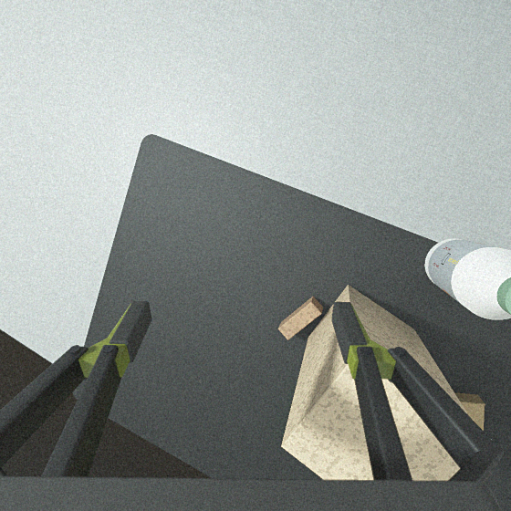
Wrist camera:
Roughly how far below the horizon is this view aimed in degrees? 74°
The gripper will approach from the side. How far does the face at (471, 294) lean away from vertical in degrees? 28°
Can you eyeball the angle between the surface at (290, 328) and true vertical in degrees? 89°
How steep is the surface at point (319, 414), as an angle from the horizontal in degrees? 0°
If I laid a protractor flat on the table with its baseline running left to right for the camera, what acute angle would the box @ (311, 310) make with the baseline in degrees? 43°
